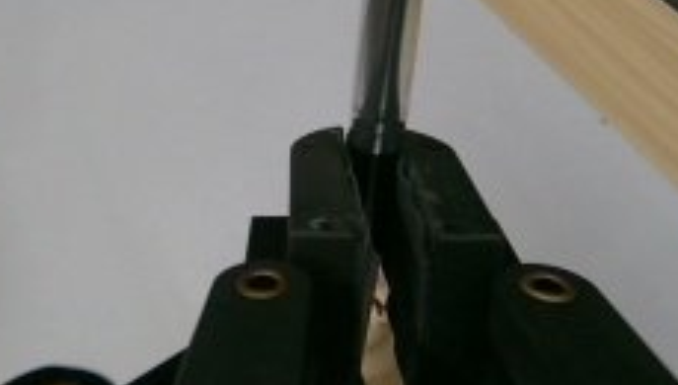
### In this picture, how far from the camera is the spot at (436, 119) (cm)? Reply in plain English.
The camera sees the spot at (436, 119) at a depth of 34.0 cm.

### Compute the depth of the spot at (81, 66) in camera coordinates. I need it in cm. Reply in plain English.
The depth of the spot at (81, 66) is 37.9 cm.

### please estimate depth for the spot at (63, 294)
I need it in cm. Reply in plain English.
The distance from the camera to the spot at (63, 294) is 31.6 cm.

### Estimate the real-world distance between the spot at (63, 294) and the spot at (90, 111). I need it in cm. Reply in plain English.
The distance of the spot at (63, 294) from the spot at (90, 111) is about 10.9 cm.

